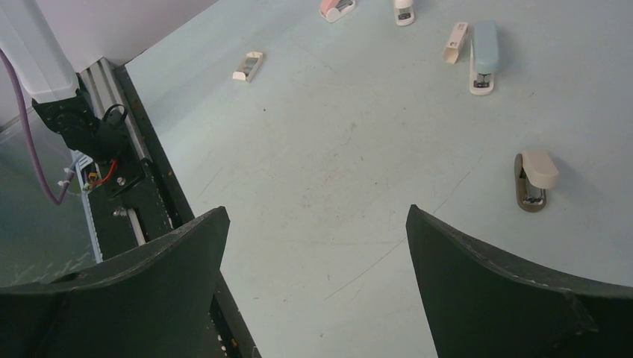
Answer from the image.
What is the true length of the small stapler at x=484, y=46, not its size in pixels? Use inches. around 4 inches
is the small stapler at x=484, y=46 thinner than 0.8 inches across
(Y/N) N
